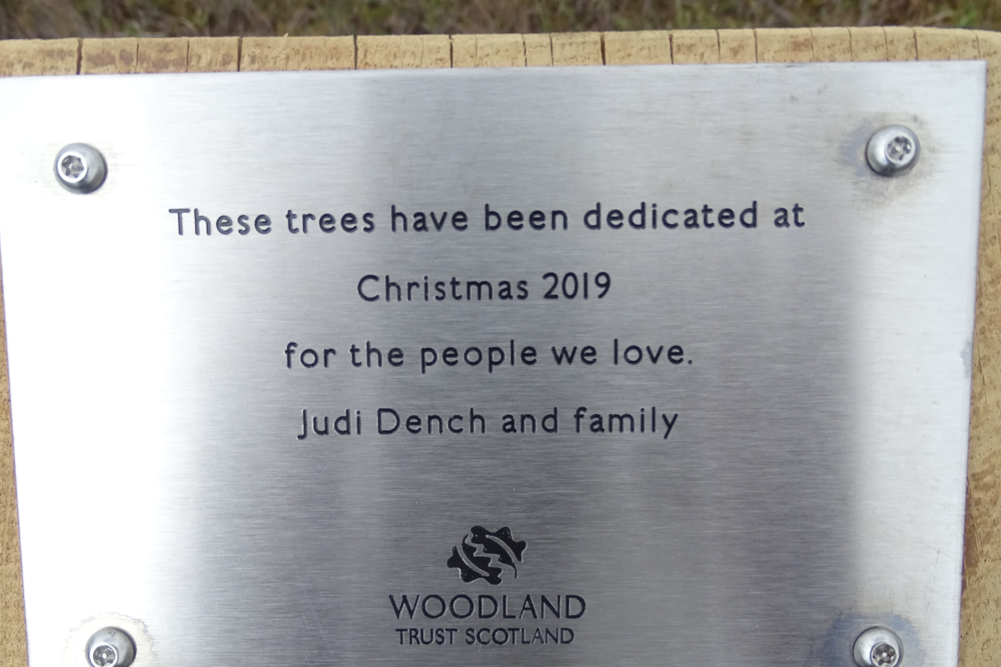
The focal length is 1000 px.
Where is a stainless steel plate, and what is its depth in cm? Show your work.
Pixel: (466, 329)
Edge pixels: (15, 397), (966, 390)
Size in pixels = sqrt((966 - 15)^2 + (397 - 390)^2) = 951 px
True size: about 14.7 cm
Depth = focal length * true size / size in pixels = 1000 * 14.7 / 951 = 15.5 cm
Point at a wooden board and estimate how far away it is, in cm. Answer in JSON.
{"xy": [502, 51], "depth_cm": 15.7}
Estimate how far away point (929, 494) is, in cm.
15.5
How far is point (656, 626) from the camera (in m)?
0.160
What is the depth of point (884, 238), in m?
0.150
